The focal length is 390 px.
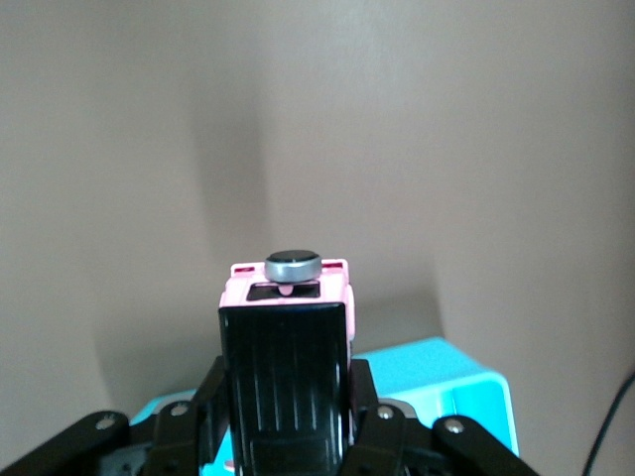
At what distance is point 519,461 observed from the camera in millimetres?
94

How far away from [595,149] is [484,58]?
0.14 m

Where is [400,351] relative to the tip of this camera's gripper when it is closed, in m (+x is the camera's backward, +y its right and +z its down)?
(-0.183, 0.084, 0.042)

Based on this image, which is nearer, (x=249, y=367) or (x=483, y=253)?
(x=249, y=367)

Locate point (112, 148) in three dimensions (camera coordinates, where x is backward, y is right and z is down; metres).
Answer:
(-0.340, -0.185, -0.082)

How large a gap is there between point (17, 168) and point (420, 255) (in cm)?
37.4

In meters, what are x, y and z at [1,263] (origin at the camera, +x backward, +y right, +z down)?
(-0.346, -0.290, 0.022)

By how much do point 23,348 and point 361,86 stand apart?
15.63 inches

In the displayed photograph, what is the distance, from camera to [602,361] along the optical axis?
0.39 m

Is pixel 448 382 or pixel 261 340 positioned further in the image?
pixel 448 382

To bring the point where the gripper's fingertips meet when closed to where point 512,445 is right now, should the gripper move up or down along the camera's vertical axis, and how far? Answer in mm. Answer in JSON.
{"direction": "down", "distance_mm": 99}

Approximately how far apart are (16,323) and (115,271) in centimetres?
10.5

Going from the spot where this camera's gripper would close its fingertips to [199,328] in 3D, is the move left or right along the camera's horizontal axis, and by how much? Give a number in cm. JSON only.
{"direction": "left", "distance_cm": 10.3}

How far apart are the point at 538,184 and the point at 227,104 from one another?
30.0 cm

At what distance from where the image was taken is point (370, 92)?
34.7cm

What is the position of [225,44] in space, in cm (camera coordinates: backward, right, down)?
(-33.5, -8.3, -17.2)

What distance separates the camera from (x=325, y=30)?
338 mm

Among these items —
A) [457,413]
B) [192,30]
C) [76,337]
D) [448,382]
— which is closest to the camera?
[448,382]

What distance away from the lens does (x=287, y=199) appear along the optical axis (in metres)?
0.35

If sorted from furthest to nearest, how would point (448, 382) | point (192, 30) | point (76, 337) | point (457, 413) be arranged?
point (457, 413) > point (76, 337) > point (192, 30) > point (448, 382)

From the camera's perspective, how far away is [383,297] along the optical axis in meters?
0.37

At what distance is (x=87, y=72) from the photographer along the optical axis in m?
0.33

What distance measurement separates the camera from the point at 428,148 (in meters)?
0.36

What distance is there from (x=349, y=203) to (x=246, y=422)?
0.25 metres

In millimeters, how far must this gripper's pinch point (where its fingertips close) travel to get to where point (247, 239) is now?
209

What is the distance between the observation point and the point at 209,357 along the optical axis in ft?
1.21

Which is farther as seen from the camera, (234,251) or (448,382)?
(234,251)
